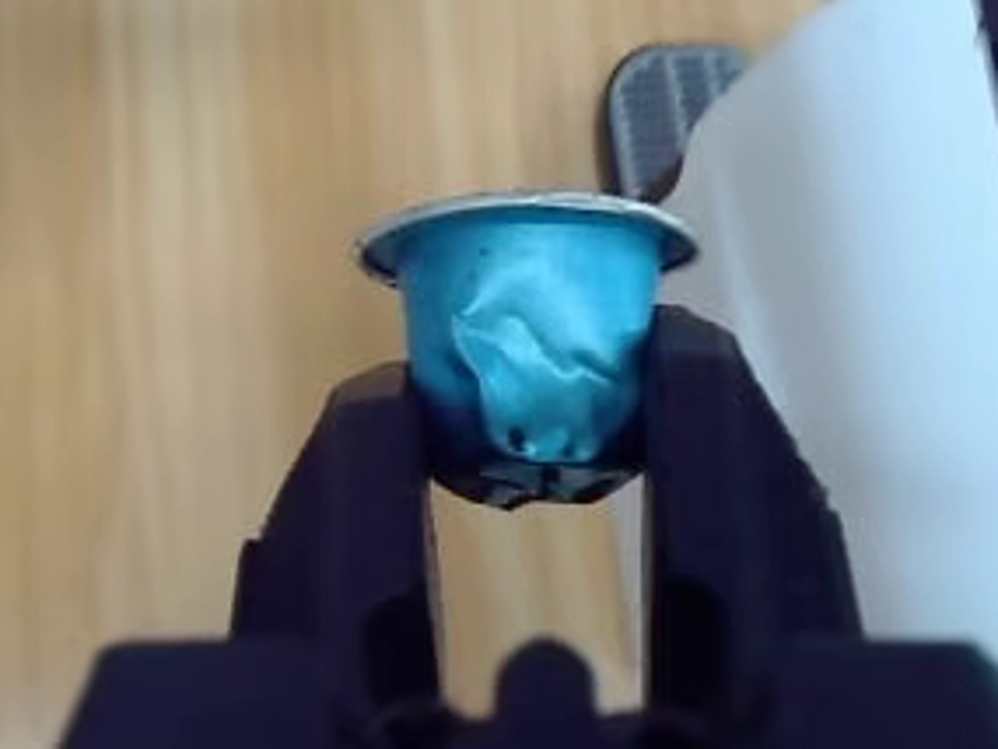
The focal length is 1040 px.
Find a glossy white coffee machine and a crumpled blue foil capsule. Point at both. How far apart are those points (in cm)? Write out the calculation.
Glossy white coffee machine: at (982, 299), depth: about 25.1 cm
Crumpled blue foil capsule: at (527, 341), depth: about 10.5 cm
Difference in the image plane: about 11.0 cm
Depth difference = 25.1 - 10.5 = 14.6 cm
Distance = sqrt(difference in the image plane^2 + depth difference^2) = sqrt(11.0^2 + 14.6^2) = 18.3 cm
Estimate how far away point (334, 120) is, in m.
0.428
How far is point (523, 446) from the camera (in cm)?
10.5
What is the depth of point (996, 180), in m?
0.252
